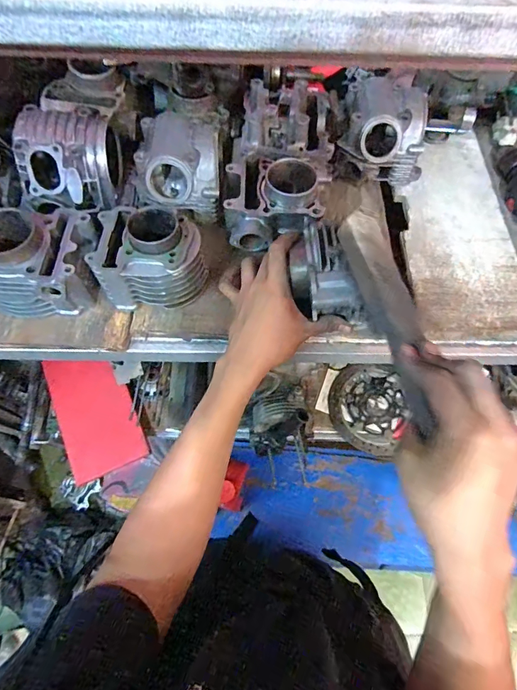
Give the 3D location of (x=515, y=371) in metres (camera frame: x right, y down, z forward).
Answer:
(0.682, 0.070, 1.023)

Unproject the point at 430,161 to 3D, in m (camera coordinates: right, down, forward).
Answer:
(0.271, -0.288, 0.612)

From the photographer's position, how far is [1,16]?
14.5 cm

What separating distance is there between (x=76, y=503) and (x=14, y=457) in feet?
1.332

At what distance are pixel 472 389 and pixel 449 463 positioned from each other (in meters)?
0.052

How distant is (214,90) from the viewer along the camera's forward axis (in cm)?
53.7

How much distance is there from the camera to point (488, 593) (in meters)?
0.267

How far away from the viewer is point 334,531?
94.8cm

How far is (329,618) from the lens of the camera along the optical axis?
0.436 m

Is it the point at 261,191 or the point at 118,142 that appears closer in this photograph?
the point at 261,191

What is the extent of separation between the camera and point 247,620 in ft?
1.344

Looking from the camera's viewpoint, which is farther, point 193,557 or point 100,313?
point 100,313

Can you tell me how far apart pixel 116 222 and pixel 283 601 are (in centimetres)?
47.0

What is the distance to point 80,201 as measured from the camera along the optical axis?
1.669ft

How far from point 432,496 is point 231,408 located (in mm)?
219

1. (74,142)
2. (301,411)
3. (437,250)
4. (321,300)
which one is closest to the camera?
(321,300)

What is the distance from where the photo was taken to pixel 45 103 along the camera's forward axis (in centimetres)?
49.7

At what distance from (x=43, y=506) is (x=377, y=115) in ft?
4.878

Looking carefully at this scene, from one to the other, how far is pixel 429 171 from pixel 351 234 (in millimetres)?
344

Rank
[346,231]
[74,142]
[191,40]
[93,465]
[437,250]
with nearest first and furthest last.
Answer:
[191,40] → [346,231] → [74,142] → [437,250] → [93,465]

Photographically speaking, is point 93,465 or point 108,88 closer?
point 108,88

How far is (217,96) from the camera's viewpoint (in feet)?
1.791

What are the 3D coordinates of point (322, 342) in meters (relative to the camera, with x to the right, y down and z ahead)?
(0.082, -0.003, 0.501)
